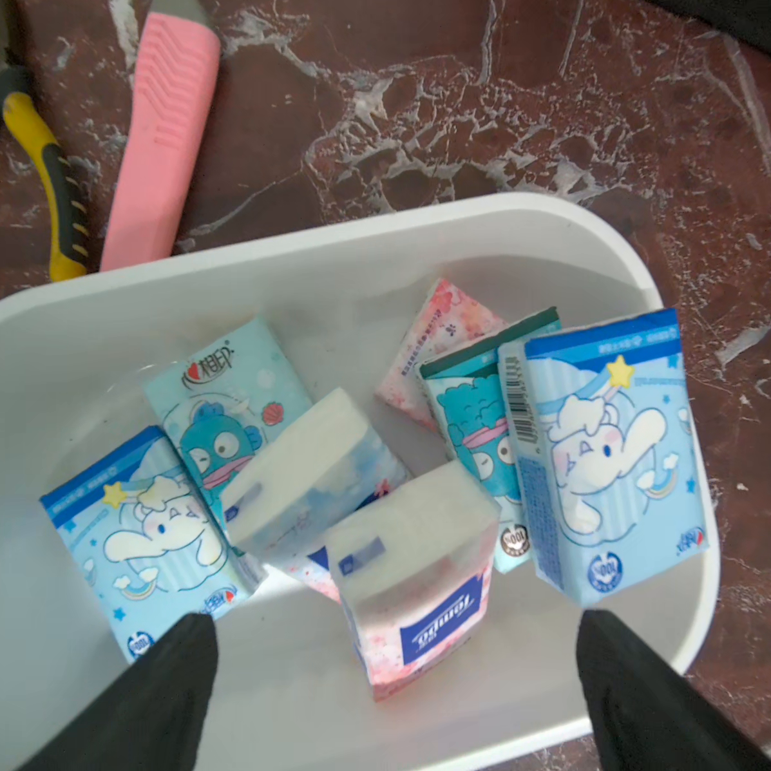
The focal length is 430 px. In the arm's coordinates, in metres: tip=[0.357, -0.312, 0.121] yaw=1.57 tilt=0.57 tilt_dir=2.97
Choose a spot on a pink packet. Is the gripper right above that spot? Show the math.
Pink packet: at (455, 320)
Spot straight below the gripper: (387, 586)
Gap right in the image ≈ 0.031 m
Gap up in the image ≈ 0.081 m
Image right, in the arm's axes = (cos(yaw), sin(yaw)) = (cos(1.57), sin(1.57)) = (0.001, 1.000)
Image up, in the arm's axes = (-sin(yaw), cos(yaw)) = (-1.000, 0.001)
Move = gap right * image right + gap up * image up = 0.031 * (0.001, 1.000) + 0.081 * (-1.000, 0.001) = (-0.081, 0.031) m
Target = tip + move = (0.357, -0.312) + (-0.081, 0.031) = (0.276, -0.281) m
Distance to move = sqrt((-0.081)^2 + 0.031^2) = 0.087 m
Lined up (within 0.02 m)? 0.087 >= 0.02, so no
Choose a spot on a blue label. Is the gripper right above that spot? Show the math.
Blue label: at (433, 629)
Spot straight below the gripper: (387, 586)
Gap right in the image ≈ 0.017 m
Gap up in the image ≈ -0.022 m
Image right, in the arm's axes = (cos(yaw), sin(yaw)) = (cos(1.57), sin(1.57)) = (0.001, 1.000)
Image up, in the arm's axes = (-sin(yaw), cos(yaw)) = (-1.000, 0.001)
Move = gap right * image right + gap up * image up = 0.017 * (0.001, 1.000) + (-0.022) * (-1.000, 0.001) = (0.022, 0.017) m
Target = tip + move = (0.357, -0.312) + (0.022, 0.017) = (0.379, -0.295) m
Distance to move = sqrt(0.022^2 + 0.017^2) = 0.028 m
Lined up (within 0.02 m)? 0.028 >= 0.02, so no
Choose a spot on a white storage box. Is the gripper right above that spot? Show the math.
White storage box: at (25, 404)
Spot straight below the gripper: (387, 586)
Gap right in the image ≈ -0.126 m
Gap up in the image ≈ 0.050 m
Image right, in the arm's axes = (cos(yaw), sin(yaw)) = (cos(1.57), sin(1.57)) = (0.001, 1.000)
Image up, in the arm's axes = (-sin(yaw), cos(yaw)) = (-1.000, 0.001)
Move = gap right * image right + gap up * image up = -0.126 * (0.001, 1.000) + 0.050 * (-1.000, 0.001) = (-0.050, -0.126) m
Target = tip + move = (0.357, -0.312) + (-0.050, -0.126) = (0.307, -0.438) m
Distance to move = sqrt((-0.050)^2 + (-0.126)^2) = 0.136 m
Lined up (within 0.02 m)? 0.136 >= 0.02, so no
